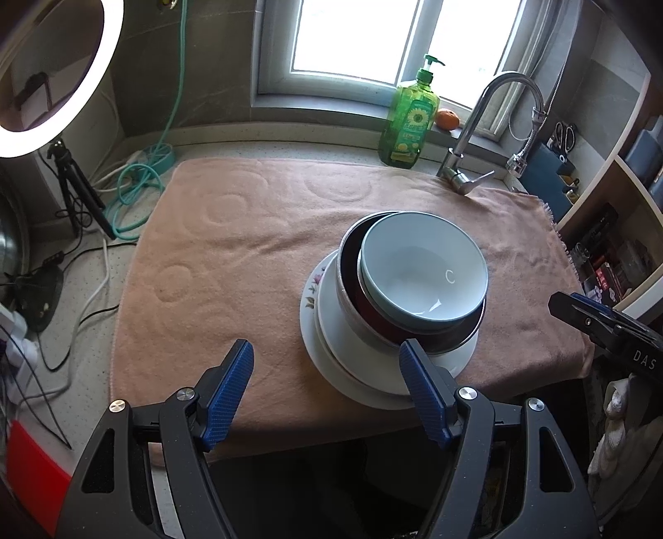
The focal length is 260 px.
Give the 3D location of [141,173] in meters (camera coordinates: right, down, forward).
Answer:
(-0.386, -0.211, 0.391)

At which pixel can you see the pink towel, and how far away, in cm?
[231,258], 30.5 cm

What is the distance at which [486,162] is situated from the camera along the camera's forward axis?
603 millimetres

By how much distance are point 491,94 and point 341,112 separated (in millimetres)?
338

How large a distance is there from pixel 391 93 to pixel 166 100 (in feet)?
1.893

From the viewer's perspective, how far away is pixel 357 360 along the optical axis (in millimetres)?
208

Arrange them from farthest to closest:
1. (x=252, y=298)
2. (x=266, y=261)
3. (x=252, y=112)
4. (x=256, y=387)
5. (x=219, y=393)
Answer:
(x=252, y=112)
(x=266, y=261)
(x=252, y=298)
(x=256, y=387)
(x=219, y=393)

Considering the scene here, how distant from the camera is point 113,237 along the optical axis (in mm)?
321

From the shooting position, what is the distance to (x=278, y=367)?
246mm

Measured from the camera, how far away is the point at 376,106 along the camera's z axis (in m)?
0.564

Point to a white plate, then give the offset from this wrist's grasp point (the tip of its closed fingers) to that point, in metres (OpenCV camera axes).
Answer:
[332,331], offset (0.005, 0.014, 0.089)

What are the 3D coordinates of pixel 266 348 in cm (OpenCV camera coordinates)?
(-6.4, 7.7, 25.4)

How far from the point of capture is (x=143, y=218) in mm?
352

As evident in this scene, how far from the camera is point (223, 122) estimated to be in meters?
0.483

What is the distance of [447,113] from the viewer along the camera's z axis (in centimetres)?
52.4

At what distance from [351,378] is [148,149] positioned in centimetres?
62.6

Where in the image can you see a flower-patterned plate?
[309,296]

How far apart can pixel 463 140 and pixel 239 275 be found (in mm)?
486

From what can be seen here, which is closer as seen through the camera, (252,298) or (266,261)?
(252,298)

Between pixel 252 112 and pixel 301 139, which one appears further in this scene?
pixel 301 139

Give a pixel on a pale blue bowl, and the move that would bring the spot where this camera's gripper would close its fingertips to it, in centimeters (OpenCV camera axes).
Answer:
(422, 265), offset (8.2, -4.3, 7.9)
